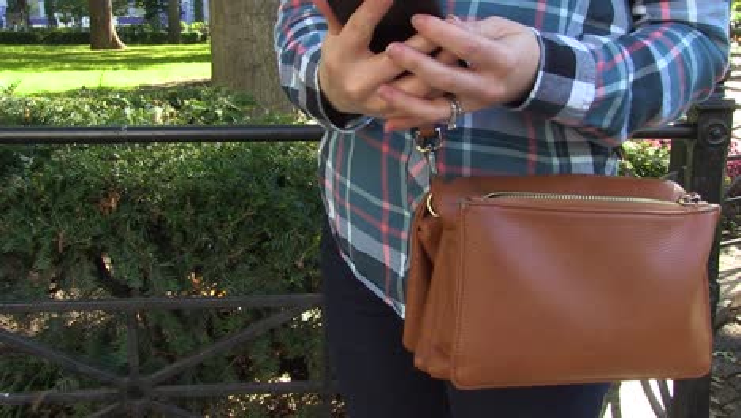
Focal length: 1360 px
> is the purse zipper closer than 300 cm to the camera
Yep
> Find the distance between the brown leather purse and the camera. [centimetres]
~115.8 cm
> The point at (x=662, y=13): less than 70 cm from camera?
Nope
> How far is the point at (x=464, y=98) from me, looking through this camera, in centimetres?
~112.4 cm
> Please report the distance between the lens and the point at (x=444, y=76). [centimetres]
~109.3 cm
